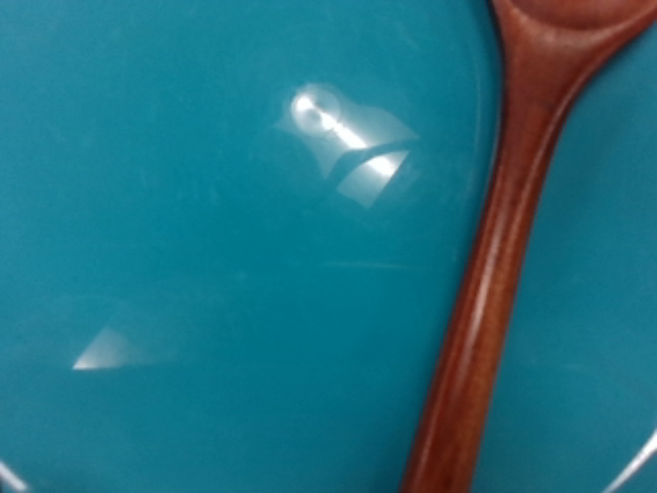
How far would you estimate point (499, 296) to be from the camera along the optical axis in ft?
0.317

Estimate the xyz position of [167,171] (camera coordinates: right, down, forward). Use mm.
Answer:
(-30, -13, 109)

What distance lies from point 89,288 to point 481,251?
0.065 m

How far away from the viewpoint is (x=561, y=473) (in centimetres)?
10.1

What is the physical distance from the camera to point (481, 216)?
4.05 inches

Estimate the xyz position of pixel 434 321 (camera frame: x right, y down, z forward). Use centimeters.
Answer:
(1.6, 1.3, 10.5)

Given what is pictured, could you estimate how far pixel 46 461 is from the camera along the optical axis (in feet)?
0.331

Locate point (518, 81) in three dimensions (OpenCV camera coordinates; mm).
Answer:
(30, -27, 104)

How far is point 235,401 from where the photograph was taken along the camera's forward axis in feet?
0.338

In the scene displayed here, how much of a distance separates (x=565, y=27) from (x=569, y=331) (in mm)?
50

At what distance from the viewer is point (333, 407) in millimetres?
103

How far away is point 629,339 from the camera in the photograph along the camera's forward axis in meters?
0.104

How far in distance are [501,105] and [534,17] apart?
1.5 cm

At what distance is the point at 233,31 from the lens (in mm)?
112

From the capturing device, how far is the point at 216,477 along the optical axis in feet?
0.332

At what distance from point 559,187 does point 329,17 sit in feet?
0.165

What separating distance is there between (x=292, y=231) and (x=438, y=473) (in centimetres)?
4.5

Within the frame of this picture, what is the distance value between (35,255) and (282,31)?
57mm
